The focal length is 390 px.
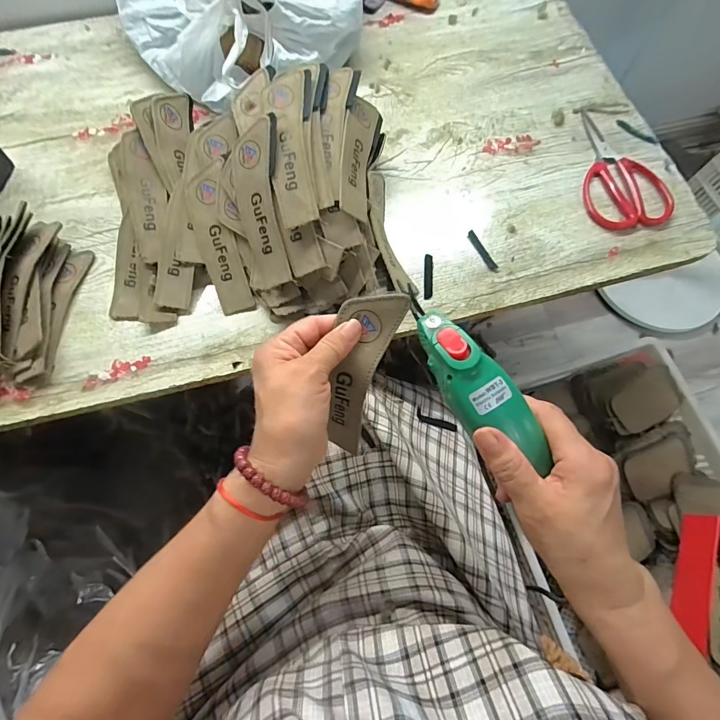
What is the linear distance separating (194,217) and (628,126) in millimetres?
567

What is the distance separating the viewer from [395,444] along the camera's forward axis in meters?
0.393

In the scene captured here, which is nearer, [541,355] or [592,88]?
[592,88]

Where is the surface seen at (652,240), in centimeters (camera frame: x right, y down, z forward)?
(34.2, -14.0, 46.0)

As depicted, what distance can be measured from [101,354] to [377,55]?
1.804 ft

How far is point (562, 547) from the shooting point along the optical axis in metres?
0.226

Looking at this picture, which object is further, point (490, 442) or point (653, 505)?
point (653, 505)

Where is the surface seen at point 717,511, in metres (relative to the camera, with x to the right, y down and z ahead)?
(0.628, 0.266, 0.690)

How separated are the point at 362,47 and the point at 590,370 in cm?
73.0

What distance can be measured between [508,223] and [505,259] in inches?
2.01

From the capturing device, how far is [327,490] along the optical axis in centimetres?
37.9

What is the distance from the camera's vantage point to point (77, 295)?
43.3cm

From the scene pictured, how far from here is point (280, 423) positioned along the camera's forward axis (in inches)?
9.54

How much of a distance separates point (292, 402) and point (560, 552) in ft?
0.591

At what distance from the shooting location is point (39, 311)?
1.328 ft

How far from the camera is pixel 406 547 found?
362mm

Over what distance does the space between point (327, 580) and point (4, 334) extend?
0.400 meters

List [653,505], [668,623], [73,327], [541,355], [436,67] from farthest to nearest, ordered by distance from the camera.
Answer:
1. [541,355]
2. [653,505]
3. [436,67]
4. [73,327]
5. [668,623]

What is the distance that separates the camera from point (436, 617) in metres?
0.323

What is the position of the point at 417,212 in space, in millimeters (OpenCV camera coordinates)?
(69, -179, 476)

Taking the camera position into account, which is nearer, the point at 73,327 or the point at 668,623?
the point at 668,623

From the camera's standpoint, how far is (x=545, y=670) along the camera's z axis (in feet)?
0.728

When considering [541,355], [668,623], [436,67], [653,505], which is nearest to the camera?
[668,623]
